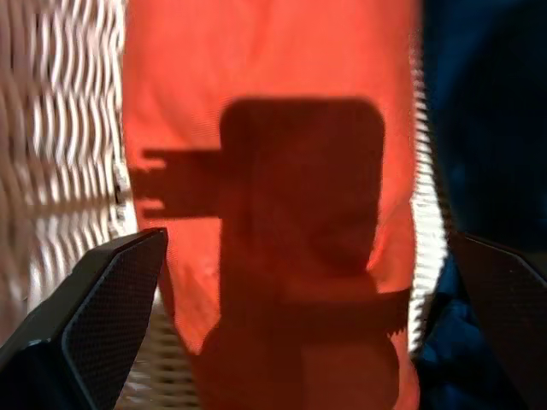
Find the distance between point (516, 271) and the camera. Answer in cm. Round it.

7 cm.

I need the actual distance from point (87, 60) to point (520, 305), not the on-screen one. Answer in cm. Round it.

15 cm.

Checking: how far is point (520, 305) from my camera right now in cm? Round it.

7 cm.

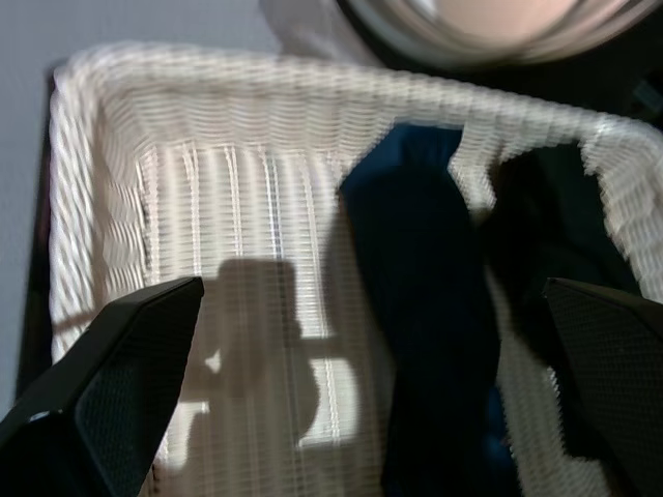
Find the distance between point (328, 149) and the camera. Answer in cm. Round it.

29 cm.

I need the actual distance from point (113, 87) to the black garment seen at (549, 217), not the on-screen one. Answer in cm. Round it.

30 cm.

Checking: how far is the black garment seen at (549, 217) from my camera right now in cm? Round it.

30 cm.

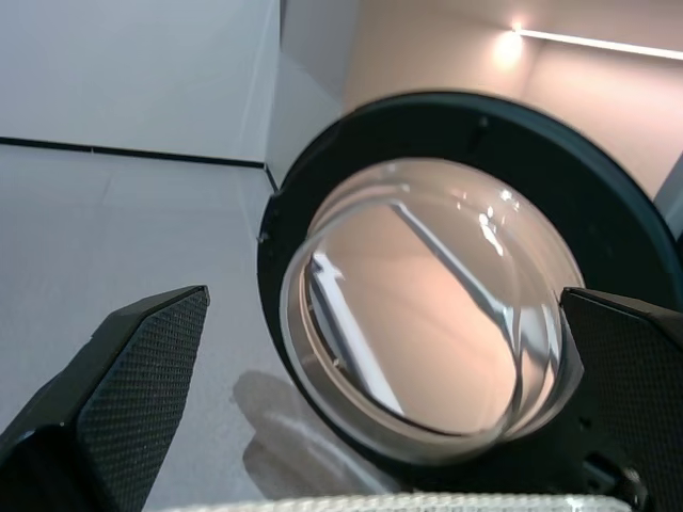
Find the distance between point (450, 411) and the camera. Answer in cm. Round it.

38 cm.

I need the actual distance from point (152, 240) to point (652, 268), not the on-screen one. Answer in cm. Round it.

121 cm.

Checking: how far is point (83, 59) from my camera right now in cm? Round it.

146 cm.

